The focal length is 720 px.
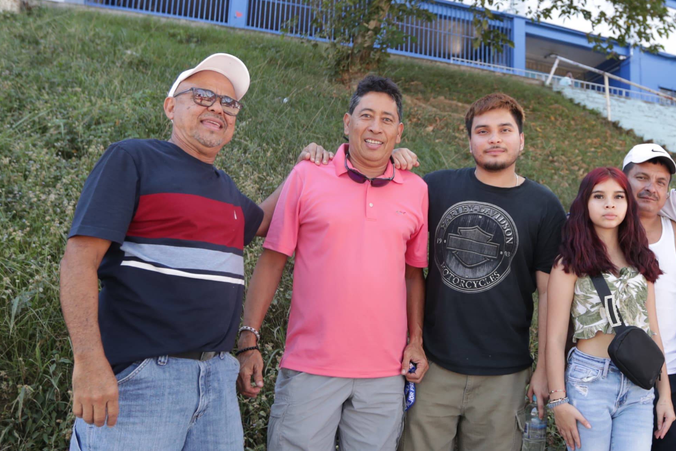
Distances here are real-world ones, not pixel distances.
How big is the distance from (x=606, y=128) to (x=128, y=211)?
11961 millimetres

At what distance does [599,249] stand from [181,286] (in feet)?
4.89

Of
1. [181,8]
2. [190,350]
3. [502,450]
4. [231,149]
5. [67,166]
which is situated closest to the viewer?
[190,350]

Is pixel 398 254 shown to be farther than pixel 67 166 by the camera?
No

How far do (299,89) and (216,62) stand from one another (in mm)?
6963

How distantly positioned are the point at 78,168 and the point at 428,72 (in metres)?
10.1

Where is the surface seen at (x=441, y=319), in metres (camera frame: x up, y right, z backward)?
(-0.37, 0.42, -2.83)

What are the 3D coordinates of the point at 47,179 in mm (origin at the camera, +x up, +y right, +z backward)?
(282, -1737, -4932)

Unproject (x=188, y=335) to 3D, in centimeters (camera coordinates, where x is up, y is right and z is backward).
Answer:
(-33, -43, -233)

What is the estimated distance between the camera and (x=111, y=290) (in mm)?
2372

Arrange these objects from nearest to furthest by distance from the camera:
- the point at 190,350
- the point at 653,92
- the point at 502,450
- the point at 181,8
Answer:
the point at 190,350 → the point at 502,450 → the point at 653,92 → the point at 181,8

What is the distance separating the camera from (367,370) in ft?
8.72

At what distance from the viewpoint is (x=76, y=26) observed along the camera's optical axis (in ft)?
30.8

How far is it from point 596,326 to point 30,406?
2.35 m

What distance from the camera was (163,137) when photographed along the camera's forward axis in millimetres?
6254

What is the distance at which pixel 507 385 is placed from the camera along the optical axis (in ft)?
9.09

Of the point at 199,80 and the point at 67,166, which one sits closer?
the point at 199,80

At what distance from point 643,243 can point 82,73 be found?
19.2ft

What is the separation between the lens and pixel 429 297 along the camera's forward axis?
2916mm

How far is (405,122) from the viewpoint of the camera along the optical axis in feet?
28.1

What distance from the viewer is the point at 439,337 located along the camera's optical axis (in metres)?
2.82

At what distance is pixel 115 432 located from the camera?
2.25 meters
